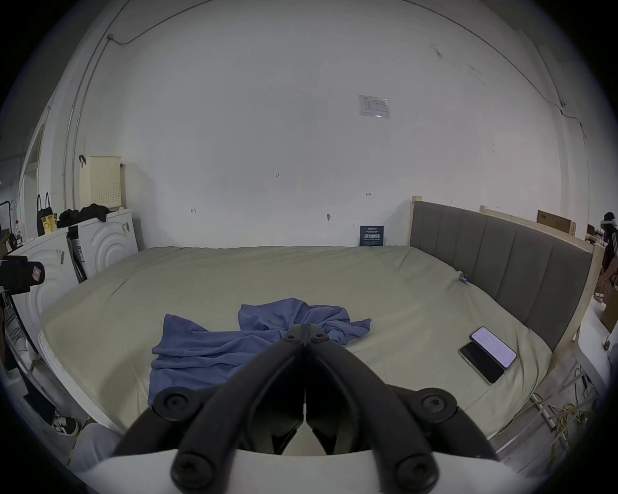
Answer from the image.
Query: depth of point (166,268)
Report lengths in m. Reply in plain English.
Result: Point (166,268) sits about 0.81 meters away.
Query: Give the depth of point (346,212) relative to the camera. Report lengths in m. Reply in plain English.
Result: Looks like 1.23 meters.
Query: Is point (203,224) nearer than 0.6 meters to the camera or not? Answer yes or no.
Result: No
Query: Need depth of point (237,204) from the camera. Report lengths in m. Reply in plain English.
Result: About 1.21 meters.
Query: Between point (203,224) and point (194,243), how far is it? Report lengths in m. Reply in plain English.
Result: 0.18 meters or so.
